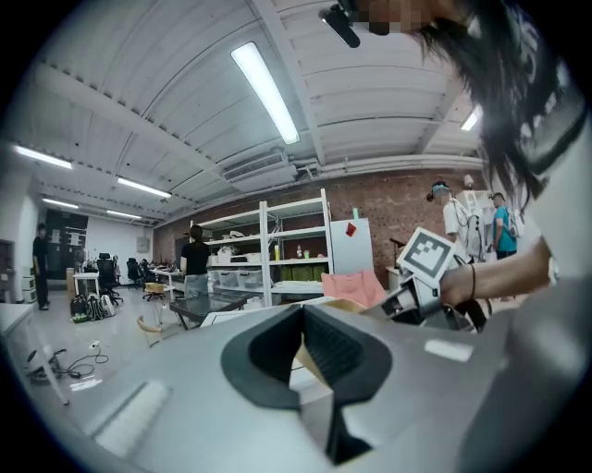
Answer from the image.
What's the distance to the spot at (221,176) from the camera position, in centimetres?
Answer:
253.8
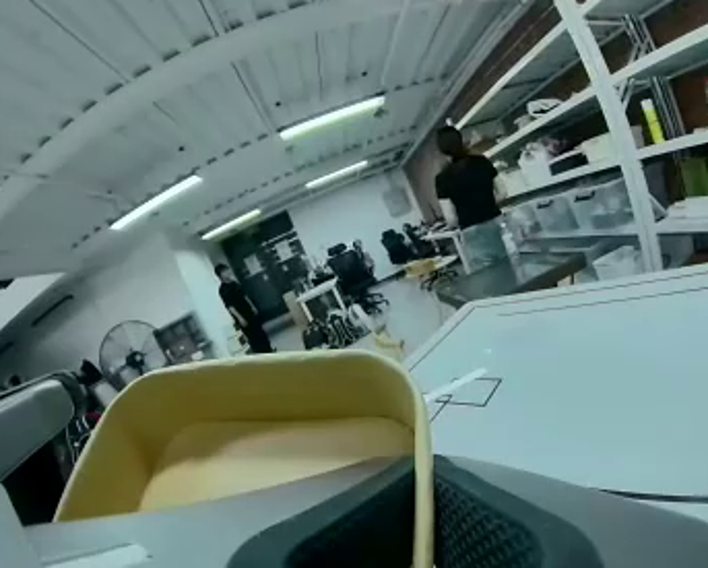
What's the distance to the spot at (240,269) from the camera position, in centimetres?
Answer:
655.5
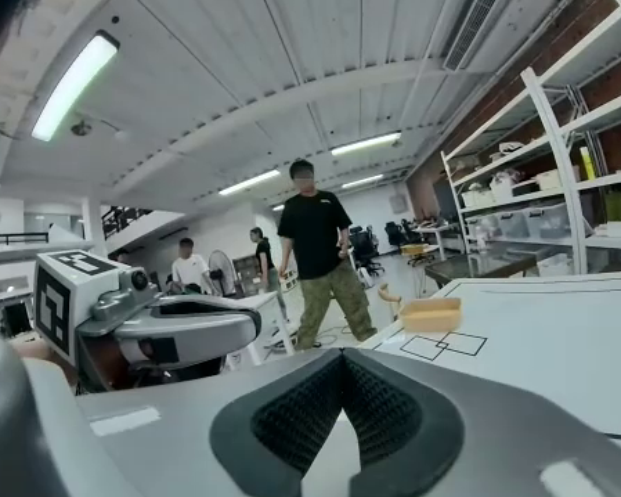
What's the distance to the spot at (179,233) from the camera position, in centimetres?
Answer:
581.7
